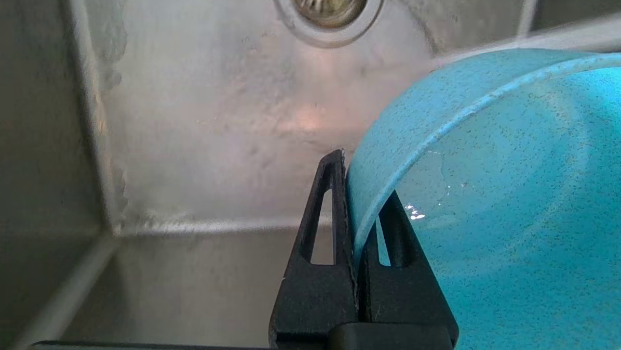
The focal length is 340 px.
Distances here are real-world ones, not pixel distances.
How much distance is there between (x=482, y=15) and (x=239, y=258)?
1.325 feet

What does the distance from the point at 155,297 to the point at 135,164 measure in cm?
14.4

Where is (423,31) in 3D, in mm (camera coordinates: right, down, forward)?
(132, -169, 396)

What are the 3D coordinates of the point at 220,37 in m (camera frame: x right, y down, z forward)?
(-0.094, -0.142, 0.346)

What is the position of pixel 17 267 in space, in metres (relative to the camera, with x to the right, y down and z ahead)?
(-0.199, 0.063, 0.225)

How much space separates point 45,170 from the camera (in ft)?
0.845

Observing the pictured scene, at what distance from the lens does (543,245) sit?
0.148m

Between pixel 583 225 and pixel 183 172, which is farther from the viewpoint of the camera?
pixel 183 172

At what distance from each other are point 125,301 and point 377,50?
36.5 centimetres

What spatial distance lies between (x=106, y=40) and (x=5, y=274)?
218 mm

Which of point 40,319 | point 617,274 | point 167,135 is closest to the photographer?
point 617,274

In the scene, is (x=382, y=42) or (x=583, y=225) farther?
(x=382, y=42)

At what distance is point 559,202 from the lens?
5.73 inches

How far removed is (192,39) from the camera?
0.340 meters

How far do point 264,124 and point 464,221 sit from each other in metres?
0.274

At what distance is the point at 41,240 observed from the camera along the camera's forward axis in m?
0.250

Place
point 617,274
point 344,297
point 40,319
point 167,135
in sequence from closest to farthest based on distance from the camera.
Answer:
point 344,297 < point 617,274 < point 40,319 < point 167,135

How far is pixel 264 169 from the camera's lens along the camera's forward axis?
403 millimetres

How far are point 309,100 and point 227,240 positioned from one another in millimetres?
187

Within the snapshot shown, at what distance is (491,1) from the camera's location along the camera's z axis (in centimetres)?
40.1

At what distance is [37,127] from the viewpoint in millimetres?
248

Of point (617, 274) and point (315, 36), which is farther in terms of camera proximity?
point (315, 36)

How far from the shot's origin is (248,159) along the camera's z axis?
1.295 feet
